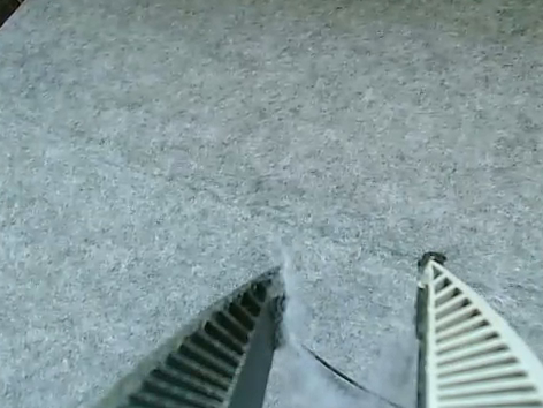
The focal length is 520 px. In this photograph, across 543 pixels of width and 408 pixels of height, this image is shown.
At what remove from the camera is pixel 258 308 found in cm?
12.1

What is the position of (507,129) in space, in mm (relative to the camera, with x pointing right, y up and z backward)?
(110, 35, -237)

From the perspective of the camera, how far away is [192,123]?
299 millimetres

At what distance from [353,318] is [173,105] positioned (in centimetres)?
16.9

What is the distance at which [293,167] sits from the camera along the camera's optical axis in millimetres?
263

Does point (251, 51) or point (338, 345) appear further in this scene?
point (251, 51)

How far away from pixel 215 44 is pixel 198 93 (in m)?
0.039

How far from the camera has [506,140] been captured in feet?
0.769

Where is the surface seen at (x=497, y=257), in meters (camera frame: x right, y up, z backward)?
(0.094, -0.022, -0.211)

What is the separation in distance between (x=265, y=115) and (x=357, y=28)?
75mm

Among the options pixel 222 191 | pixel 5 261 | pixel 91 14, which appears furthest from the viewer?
pixel 91 14

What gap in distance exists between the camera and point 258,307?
4.76 inches

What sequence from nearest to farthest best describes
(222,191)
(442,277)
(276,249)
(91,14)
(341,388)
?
1. (442,277)
2. (341,388)
3. (276,249)
4. (222,191)
5. (91,14)

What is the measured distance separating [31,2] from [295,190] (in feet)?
0.945

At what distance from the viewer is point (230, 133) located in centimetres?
28.7

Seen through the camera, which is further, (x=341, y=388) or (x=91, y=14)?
(x=91, y=14)

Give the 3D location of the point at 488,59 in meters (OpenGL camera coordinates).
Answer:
(0.110, 0.073, -0.258)

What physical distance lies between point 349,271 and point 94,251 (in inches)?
5.31

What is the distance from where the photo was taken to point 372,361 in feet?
0.679

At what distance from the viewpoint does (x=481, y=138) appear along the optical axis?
0.783 feet

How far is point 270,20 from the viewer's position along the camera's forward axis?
1.052 ft

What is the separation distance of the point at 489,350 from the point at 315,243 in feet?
0.479

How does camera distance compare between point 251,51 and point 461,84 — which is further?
point 251,51
